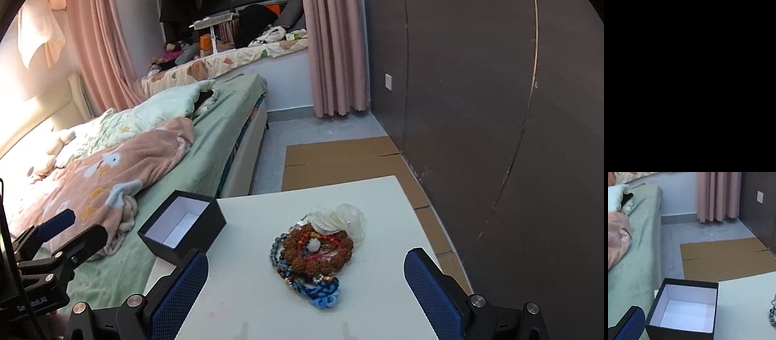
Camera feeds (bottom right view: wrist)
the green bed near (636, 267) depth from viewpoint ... 490 mm
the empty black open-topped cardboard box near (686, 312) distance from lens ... 342 mm
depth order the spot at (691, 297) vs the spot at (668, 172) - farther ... the spot at (668, 172)
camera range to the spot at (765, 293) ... 375 mm
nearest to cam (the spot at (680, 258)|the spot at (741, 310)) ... the spot at (741, 310)
